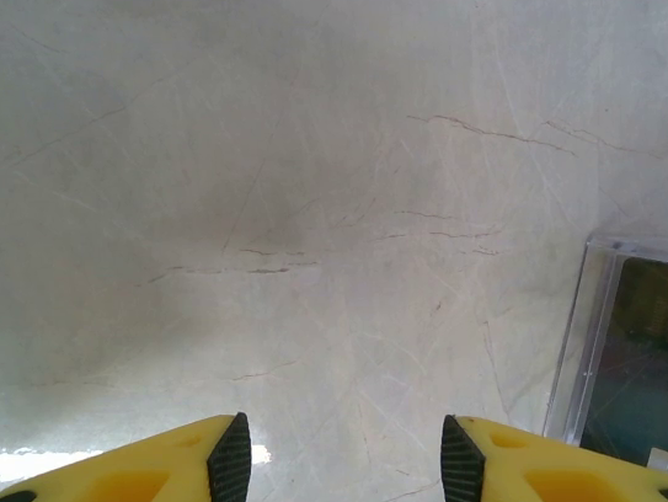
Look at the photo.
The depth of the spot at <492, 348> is 16.5 cm.
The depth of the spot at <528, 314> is 17.0 cm.
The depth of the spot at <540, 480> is 6.8 cm.
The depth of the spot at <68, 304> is 9.7 cm.
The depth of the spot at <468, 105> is 13.6 cm.
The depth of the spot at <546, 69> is 14.9 cm.
